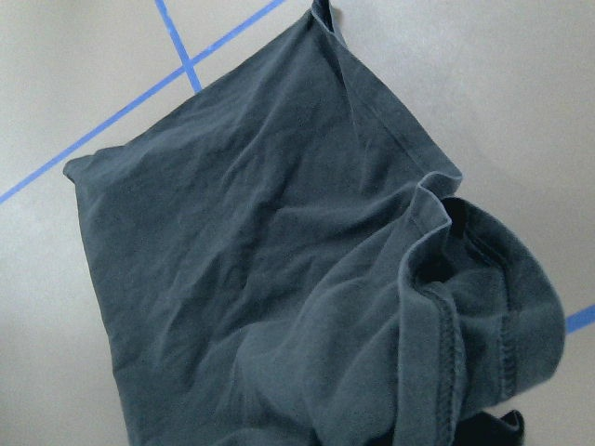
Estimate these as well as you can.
What distance separates point (566,113) from the camera, in inches? Answer: Approximately 12.9 inches
Find the depth of point (577,405). (Unit: inches) Answer: Approximately 11.1 inches
quick q: point (253,251) under 30 inches from the cam? Answer yes or no. Answer: Yes
